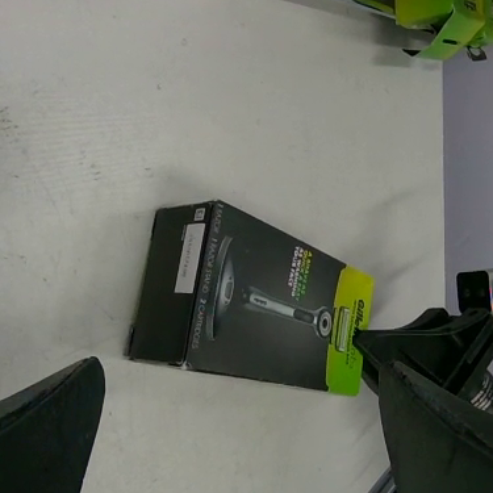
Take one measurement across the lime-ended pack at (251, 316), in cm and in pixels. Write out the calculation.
Actual span ~ 9.5 cm
Opposite edges: (242, 376), (267, 224)
Apparent span = sqrt((267 - 242)**2 + (376 - 224)**2) = 154 px
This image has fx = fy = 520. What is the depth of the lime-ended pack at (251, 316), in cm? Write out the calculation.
Distance = focal length * actual span / apparent span = 520 * 9.5 / 154 = 32.1 cm
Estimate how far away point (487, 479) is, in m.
0.079
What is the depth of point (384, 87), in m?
0.554
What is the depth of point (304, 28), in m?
0.431
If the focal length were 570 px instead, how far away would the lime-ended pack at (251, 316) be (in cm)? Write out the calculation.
Distance = focal length * actual span / apparent span = 570 * 9.5 / 154 = 35.2 cm
